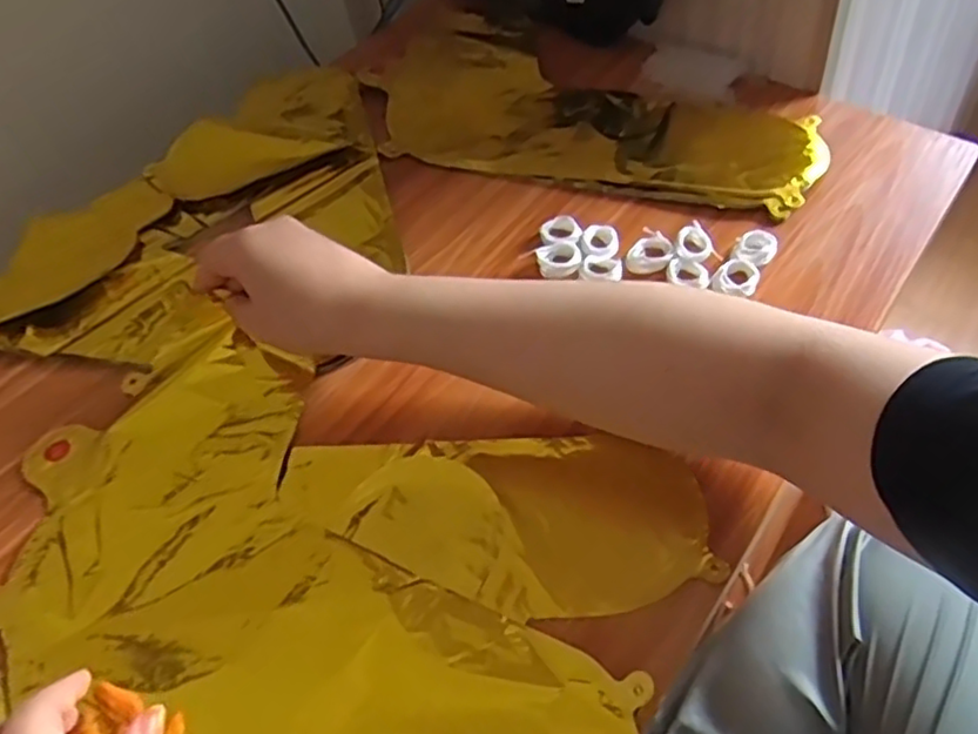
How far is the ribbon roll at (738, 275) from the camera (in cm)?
53.0
